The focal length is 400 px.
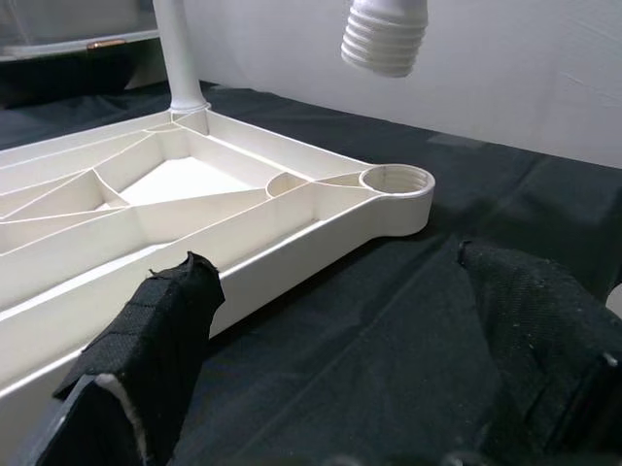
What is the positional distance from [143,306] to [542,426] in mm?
75

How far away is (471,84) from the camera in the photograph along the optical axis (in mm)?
470

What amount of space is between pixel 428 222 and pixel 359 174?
62 millimetres

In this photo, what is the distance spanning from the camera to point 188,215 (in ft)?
0.929

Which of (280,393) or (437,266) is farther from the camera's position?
(437,266)

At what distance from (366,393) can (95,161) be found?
356mm

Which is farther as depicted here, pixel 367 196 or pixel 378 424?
pixel 367 196

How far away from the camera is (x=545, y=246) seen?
25.9 centimetres

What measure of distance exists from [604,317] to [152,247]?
0.272 meters

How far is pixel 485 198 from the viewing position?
32.1cm

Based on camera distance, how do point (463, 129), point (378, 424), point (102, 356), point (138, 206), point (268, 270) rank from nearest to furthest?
point (102, 356)
point (378, 424)
point (268, 270)
point (138, 206)
point (463, 129)

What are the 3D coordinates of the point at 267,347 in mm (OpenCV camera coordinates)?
(-24, 58, 199)

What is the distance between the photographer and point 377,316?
212 millimetres

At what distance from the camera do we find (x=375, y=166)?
11.65 inches

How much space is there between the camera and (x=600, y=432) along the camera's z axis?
0.201 feet

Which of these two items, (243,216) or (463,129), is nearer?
(243,216)

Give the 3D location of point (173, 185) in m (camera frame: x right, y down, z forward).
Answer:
(-0.130, -0.043, 0.363)

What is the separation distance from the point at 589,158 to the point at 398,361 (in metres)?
0.384

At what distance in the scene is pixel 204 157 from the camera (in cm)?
40.0

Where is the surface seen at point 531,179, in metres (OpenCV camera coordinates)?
(0.191, -0.047, 0.347)

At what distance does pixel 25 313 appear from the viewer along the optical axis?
17.9cm

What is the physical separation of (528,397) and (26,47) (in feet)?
2.665

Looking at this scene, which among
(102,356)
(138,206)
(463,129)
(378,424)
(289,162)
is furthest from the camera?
(463,129)
